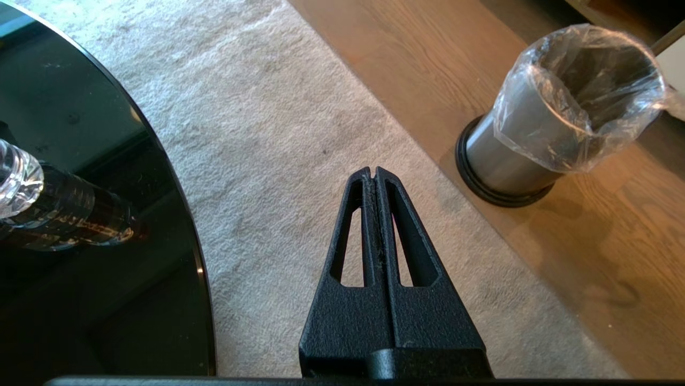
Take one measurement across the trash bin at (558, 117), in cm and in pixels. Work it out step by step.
Real span ≈ 19.4 cm
Opposite edges: (519, 56), (591, 168)
Span in the image = √((591 - 519)² + (168 - 56)²) = 133 px
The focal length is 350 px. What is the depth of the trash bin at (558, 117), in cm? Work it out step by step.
Distance from the camera = focal length · real span / span in the image = 350 · 19.4 / 133 = 51.1 cm
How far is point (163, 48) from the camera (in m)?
0.888
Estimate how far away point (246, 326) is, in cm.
69.1
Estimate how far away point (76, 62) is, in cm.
35.3
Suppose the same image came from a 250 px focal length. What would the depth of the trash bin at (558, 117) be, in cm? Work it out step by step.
Distance from the camera = focal length · real span / span in the image = 250 · 19.4 / 133 = 36.5 cm
